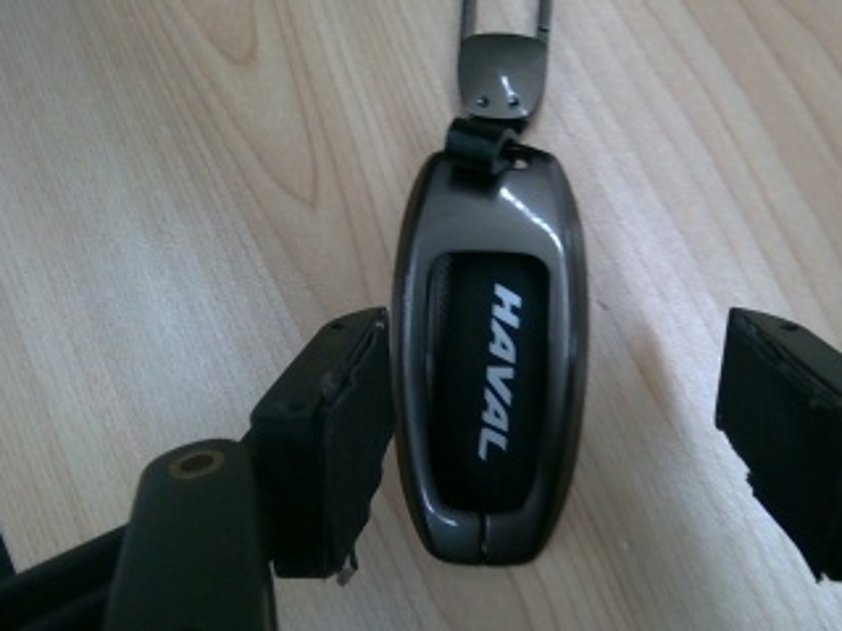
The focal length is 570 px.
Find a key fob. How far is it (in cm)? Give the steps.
Position in the image: (490, 301)
Edge pixels: (489, 174), (489, 563)
Span in the image = 563 - 174 = 389 px
True span ≈ 8.0 cm
Depth = focal length * true span / span in the image = 570 * 8.0 / 389 = 11.7 cm
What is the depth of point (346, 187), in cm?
13.8
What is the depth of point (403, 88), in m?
0.139
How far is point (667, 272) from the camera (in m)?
0.134
